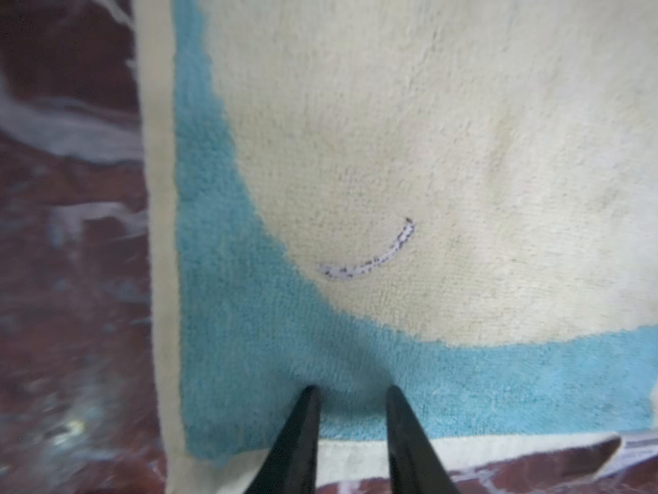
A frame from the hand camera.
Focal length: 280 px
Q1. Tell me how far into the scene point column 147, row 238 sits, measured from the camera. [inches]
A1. 3.0

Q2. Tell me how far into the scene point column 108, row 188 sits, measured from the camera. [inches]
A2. 2.8

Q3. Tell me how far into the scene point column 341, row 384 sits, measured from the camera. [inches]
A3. 3.8

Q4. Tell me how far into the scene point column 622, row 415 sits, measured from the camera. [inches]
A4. 4.7

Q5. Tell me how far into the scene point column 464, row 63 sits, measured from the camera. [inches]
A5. 2.8

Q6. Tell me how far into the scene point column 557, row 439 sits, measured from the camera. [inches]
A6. 4.8

